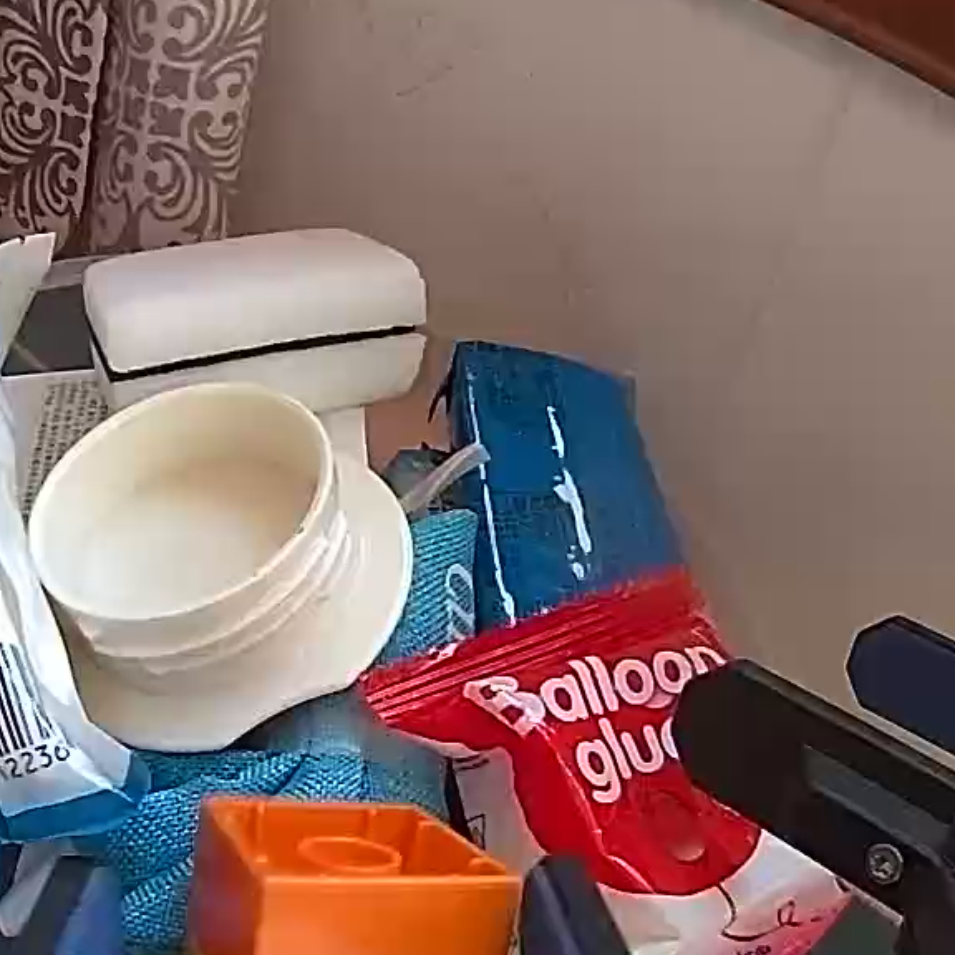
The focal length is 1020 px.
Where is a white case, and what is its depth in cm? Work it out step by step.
Pixel: (252, 312)
Edge pixels: (88, 322), (425, 322)
Size in pixels = 425 - 88 = 337 px
Actual size ≈ 6.3 cm
Depth = focal length · actual size / size in pixels = 1020 · 6.3 / 337 = 19.1 cm
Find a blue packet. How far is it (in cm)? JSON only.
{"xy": [551, 494], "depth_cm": 19.9}
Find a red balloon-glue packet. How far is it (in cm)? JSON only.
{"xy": [587, 761], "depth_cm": 14.1}
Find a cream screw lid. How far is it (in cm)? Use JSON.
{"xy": [204, 542], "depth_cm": 16.1}
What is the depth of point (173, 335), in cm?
17.6
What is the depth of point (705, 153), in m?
0.207
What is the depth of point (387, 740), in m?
0.156
